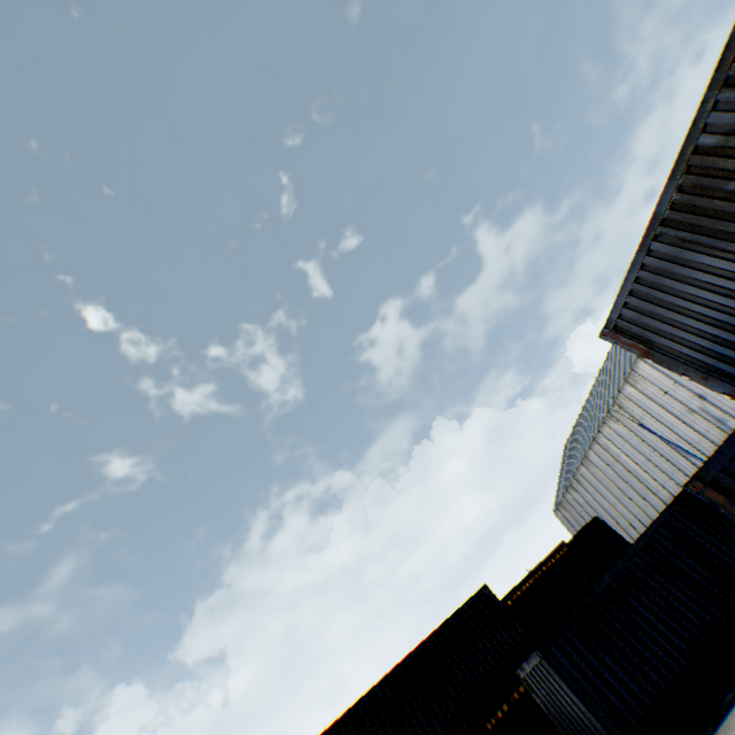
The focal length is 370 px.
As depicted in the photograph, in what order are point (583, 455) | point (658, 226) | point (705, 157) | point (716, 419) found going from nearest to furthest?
point (705, 157) → point (658, 226) → point (716, 419) → point (583, 455)

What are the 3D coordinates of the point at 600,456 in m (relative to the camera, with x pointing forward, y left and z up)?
(40.25, -25.47, -9.75)

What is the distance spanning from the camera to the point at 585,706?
8555 millimetres

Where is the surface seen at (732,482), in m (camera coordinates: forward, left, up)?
(5.41, -5.36, -1.70)

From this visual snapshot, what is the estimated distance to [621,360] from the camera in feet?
126

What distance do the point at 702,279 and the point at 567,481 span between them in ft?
156

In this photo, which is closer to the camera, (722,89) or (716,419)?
(722,89)

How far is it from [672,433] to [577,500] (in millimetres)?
17463

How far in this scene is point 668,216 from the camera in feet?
22.4

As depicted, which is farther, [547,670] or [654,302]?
[547,670]

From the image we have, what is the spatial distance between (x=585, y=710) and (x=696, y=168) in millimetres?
11676

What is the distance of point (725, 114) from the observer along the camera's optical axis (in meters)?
5.73

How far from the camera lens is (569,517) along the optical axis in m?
47.9

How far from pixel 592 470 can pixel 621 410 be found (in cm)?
962

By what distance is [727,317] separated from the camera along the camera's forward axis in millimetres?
6695

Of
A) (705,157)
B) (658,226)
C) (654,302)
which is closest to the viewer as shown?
(705,157)

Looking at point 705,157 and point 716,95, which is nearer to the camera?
point 716,95

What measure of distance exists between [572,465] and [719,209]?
159 ft

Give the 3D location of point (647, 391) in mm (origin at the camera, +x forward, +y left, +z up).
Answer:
(33062, -25158, -2118)

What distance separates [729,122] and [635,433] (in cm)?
3724

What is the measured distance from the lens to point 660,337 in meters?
7.74

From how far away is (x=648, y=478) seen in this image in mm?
35375

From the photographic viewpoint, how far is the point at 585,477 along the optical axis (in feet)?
142
